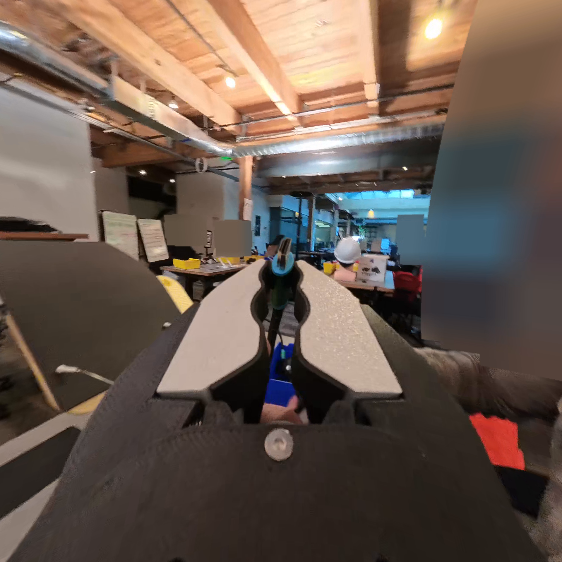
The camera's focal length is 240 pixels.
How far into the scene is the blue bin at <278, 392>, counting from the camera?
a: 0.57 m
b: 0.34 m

a

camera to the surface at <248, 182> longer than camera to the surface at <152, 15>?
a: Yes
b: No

a

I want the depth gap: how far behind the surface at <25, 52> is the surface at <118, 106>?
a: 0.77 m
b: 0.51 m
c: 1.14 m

a

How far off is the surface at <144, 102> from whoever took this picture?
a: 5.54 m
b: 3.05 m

b

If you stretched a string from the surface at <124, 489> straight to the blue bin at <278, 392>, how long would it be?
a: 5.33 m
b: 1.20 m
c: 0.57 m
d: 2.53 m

c

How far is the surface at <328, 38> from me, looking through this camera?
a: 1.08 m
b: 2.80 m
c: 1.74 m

b

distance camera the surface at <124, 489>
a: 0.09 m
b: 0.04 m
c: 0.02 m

b

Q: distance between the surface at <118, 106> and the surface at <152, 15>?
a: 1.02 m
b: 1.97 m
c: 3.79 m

a

